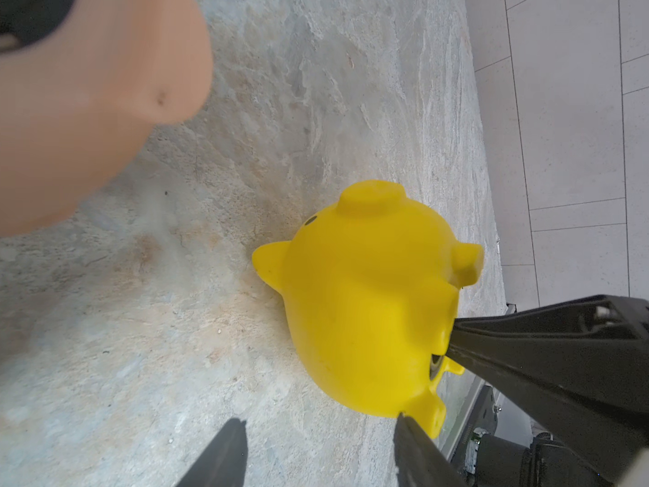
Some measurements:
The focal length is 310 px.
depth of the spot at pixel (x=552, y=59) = 0.485 metres
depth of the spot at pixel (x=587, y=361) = 0.116 metres
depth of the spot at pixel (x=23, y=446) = 0.107 metres
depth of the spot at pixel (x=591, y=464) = 0.114 metres
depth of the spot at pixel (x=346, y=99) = 0.253 metres
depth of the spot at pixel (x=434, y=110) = 0.371 metres
